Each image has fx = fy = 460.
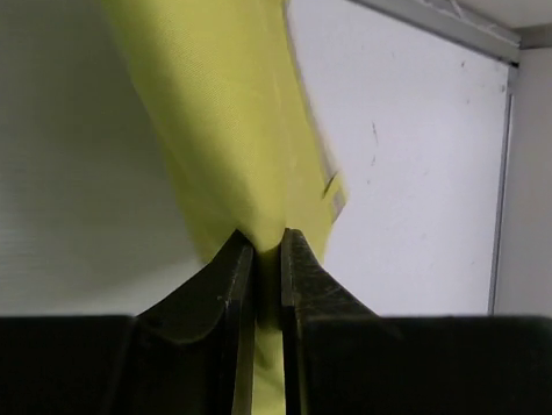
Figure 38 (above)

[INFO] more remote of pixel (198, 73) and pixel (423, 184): pixel (423, 184)
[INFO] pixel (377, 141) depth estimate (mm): 446
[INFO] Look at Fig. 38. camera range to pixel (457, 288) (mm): 567
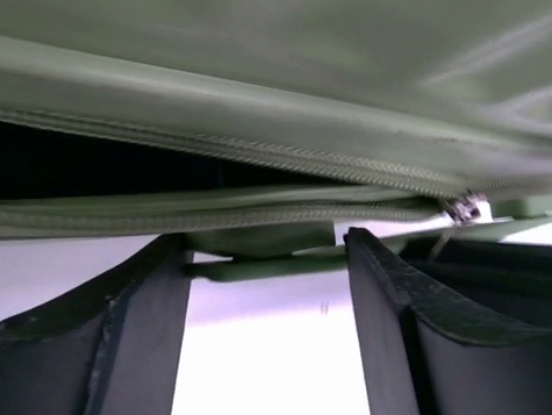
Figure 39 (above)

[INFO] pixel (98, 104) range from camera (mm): 102
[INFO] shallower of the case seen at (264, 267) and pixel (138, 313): pixel (138, 313)
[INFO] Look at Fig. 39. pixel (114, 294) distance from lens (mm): 92
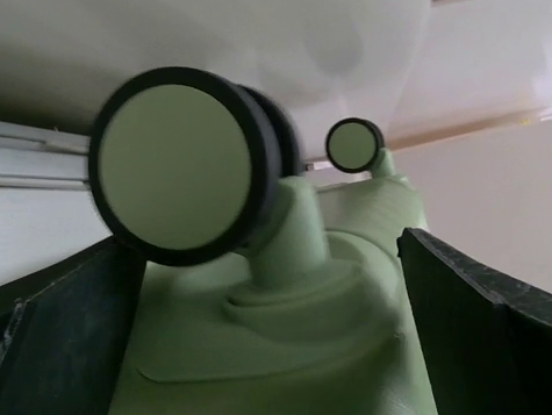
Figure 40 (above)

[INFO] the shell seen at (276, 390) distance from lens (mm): 137
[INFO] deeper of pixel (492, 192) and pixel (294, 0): pixel (492, 192)
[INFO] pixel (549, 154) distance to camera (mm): 790
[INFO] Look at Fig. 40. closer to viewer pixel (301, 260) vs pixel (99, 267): pixel (99, 267)
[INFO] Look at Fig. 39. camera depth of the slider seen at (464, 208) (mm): 165
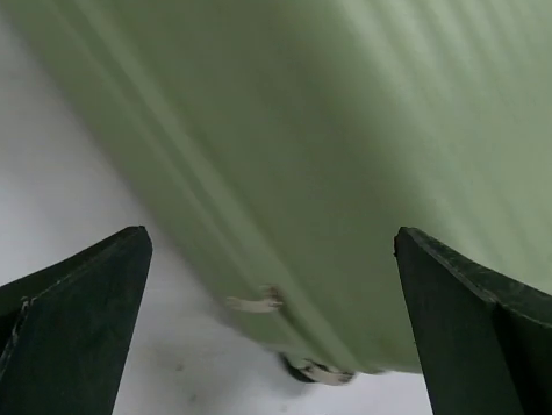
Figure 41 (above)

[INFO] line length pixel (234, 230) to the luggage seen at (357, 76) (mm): 119
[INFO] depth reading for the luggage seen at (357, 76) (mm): 184
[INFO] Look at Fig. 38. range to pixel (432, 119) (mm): 495
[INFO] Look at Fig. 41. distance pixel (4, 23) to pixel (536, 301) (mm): 388
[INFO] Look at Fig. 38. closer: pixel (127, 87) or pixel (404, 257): pixel (127, 87)
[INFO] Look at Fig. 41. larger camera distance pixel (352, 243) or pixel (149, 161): pixel (149, 161)
